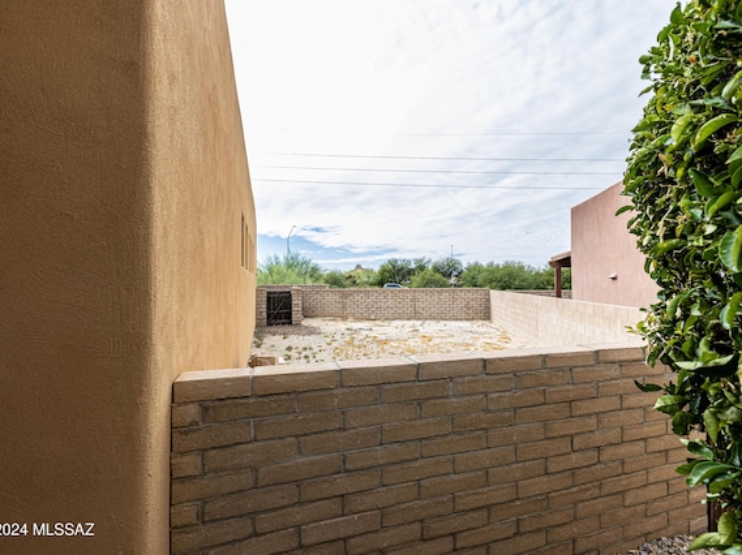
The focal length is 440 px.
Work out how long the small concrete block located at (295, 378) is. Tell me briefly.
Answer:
Looks like 0.37m.
